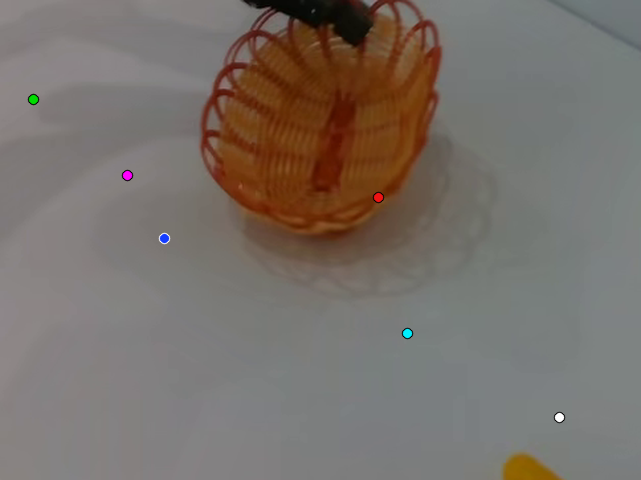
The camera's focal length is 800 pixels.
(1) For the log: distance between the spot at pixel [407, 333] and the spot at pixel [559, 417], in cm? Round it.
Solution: 7 cm
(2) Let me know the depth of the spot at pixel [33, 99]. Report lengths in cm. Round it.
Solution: 54 cm
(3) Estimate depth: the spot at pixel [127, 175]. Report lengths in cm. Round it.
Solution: 46 cm
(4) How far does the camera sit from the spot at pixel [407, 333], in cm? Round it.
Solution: 36 cm
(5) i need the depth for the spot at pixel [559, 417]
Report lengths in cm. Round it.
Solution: 32 cm
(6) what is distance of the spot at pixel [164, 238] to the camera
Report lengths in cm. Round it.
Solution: 41 cm
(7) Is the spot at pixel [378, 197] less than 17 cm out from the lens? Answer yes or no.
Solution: no
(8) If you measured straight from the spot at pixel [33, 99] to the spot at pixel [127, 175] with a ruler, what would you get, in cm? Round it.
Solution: 12 cm
